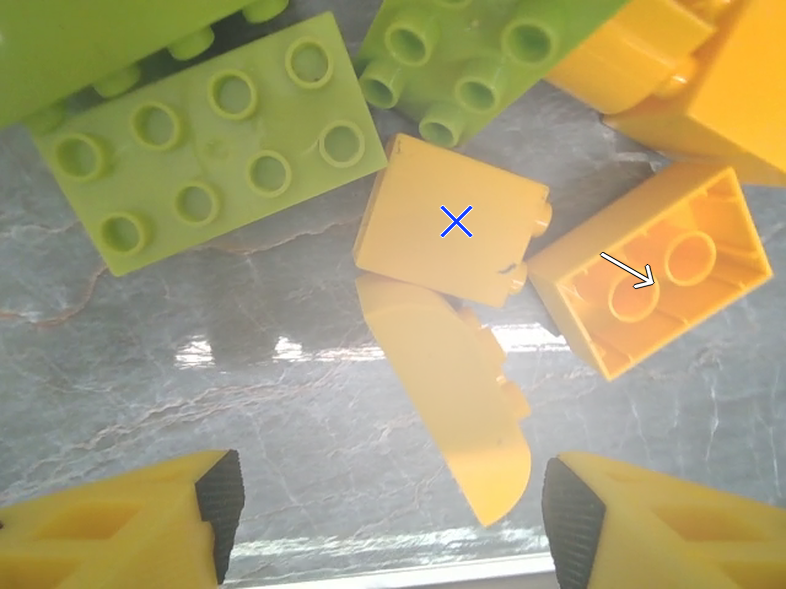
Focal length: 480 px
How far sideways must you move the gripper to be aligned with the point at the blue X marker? From here, 1.4 centimetres to the right.
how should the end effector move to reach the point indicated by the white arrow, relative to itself Shift 6.2 centimetres to the right, 2.5 centimetres up and 3.7 centimetres forward.
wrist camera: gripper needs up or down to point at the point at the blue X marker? The answer is up.
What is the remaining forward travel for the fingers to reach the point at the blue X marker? 3.9 centimetres along the approach axis.
